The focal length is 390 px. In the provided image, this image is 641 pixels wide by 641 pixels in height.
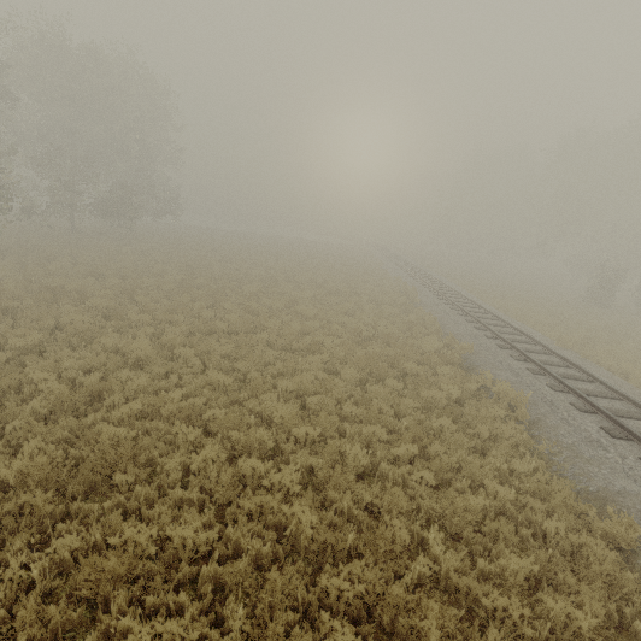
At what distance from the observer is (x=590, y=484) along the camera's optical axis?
8.11 meters

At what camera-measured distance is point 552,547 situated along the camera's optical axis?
6823mm

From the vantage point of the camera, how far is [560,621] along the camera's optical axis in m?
5.33

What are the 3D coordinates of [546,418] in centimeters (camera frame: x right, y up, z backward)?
(582, -251, -1050)

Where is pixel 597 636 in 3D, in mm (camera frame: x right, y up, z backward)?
(3374, -3864, -5156)

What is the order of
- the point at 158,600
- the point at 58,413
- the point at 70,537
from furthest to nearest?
the point at 58,413
the point at 70,537
the point at 158,600

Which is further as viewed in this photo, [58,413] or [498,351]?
[498,351]

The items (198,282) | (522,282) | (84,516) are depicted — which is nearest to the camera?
(84,516)

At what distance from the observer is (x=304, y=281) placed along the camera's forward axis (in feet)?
83.5

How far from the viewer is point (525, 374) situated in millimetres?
13149

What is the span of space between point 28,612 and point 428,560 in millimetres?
5044

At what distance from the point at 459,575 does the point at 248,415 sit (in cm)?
510

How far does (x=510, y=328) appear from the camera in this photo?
19081 mm

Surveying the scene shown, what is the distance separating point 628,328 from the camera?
2433 centimetres

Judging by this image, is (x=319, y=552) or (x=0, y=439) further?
(x=0, y=439)

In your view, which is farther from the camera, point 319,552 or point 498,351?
point 498,351

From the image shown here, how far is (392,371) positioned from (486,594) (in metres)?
6.75

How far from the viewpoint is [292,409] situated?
30.3 ft

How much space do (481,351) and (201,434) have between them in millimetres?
11543

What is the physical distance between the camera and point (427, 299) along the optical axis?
24.1 metres
